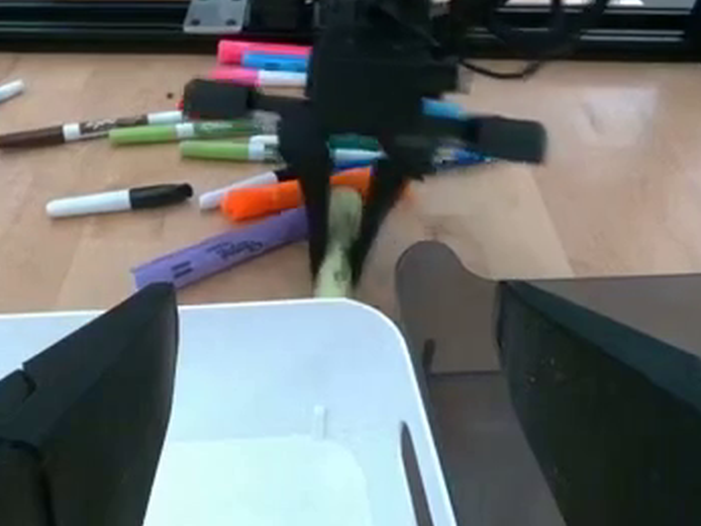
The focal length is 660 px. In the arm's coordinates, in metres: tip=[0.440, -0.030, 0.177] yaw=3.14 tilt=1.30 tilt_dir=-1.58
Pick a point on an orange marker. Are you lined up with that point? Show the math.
Orange marker: at (249, 203)
Going straight down, the gripper lands: below the image
Gap right in the image: about -0.021 m
Gap up in the image: about 0.237 m
Image right, in the arm's axes = (cos(yaw), sin(yaw)) = (cos(3.14), sin(3.14)) = (-1.000, 0.002)
Image up, in the arm's axes = (-sin(yaw), cos(yaw)) = (-0.002, -1.000)
Move = gap right * image right + gap up * image up = -0.021 * (-1.000, 0.002) + 0.237 * (-0.002, -1.000) = (0.021, -0.237) m
Target = tip + move = (0.440, -0.030) + (0.021, -0.237) = (0.461, -0.267) m
Length of the move = sqrt(0.021^2 + (-0.237)^2) = 0.238 m
Lined up (within 0.02 m)? 0.238 >= 0.02, so no
